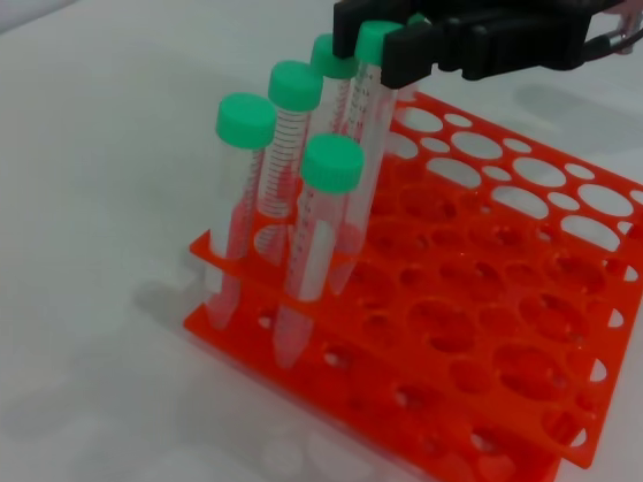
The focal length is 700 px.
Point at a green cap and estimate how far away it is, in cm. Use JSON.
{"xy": [245, 121], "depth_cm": 23.7}
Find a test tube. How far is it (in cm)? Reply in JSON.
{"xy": [333, 160], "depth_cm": 23.1}
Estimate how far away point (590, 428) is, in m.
0.249
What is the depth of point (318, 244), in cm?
25.5
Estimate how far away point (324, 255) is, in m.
0.259
